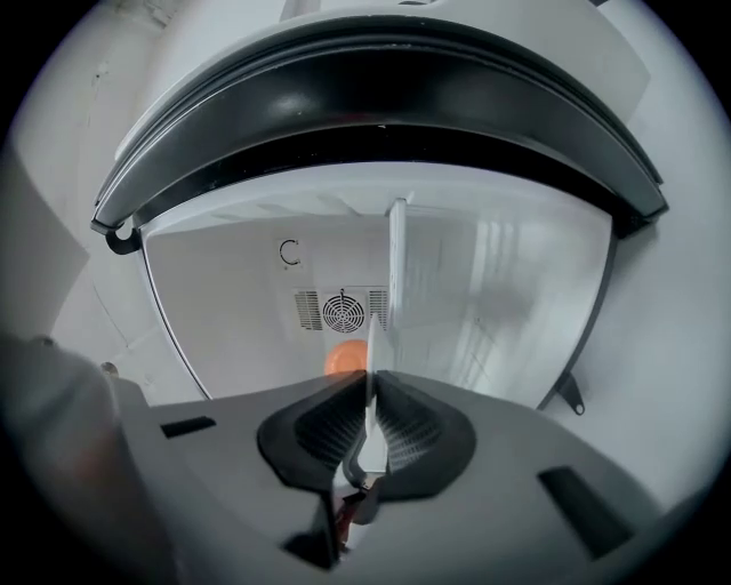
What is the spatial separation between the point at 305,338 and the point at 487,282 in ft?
1.224

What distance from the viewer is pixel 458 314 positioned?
1.029ft

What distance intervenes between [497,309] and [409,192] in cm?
23.1

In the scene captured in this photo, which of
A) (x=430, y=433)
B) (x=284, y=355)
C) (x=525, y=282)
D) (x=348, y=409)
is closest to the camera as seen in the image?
(x=430, y=433)

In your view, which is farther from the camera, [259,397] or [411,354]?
[411,354]

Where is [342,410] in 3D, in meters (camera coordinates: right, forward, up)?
(-0.015, 0.079, -0.064)

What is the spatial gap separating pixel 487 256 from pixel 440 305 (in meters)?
0.121

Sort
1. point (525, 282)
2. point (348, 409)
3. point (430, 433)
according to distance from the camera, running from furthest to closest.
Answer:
point (525, 282), point (348, 409), point (430, 433)

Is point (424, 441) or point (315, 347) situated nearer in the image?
point (424, 441)

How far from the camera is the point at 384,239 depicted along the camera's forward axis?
0.921 feet

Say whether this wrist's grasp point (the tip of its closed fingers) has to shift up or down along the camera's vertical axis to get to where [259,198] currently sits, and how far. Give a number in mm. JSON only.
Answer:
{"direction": "up", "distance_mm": 103}

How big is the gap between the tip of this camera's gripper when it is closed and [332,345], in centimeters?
27.9

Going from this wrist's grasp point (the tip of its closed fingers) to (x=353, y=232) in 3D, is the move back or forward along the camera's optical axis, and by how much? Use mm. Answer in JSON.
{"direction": "forward", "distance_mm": 173}

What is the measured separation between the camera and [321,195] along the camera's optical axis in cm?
8.8

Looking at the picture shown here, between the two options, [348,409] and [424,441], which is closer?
[424,441]

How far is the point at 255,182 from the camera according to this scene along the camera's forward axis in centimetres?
7.0

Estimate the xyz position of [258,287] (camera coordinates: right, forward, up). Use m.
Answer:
(-0.213, 0.298, 0.002)

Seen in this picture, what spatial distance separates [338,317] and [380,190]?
11.07 inches

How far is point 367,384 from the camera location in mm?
103

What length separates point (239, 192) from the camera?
0.074 meters

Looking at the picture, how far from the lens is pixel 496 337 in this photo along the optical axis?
0.737 ft

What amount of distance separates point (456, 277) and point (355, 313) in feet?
0.650

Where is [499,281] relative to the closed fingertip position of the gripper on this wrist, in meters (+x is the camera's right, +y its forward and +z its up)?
(0.194, 0.108, 0.063)

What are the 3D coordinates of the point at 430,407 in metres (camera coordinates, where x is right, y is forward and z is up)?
(0.026, 0.064, -0.051)

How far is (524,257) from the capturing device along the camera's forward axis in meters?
0.161

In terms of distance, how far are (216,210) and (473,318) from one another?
0.373 m

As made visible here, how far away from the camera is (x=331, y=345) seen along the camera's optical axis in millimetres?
366
